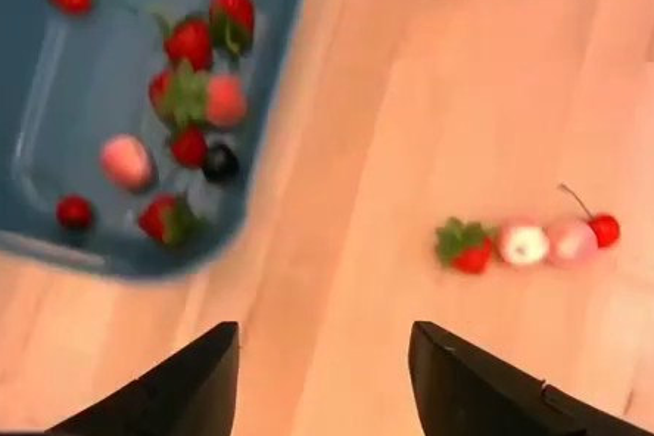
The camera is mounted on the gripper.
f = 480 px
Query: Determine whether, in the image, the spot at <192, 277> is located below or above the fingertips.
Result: above
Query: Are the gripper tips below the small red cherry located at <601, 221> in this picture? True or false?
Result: true
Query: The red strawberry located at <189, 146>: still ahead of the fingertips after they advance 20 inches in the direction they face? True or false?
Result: false
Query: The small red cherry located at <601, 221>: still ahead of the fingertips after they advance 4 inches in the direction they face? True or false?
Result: true
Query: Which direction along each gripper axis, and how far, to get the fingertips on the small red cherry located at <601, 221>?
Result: 21.3 centimeters to the right, 3.2 centimeters down, 22.8 centimeters forward
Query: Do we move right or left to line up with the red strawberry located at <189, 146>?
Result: left
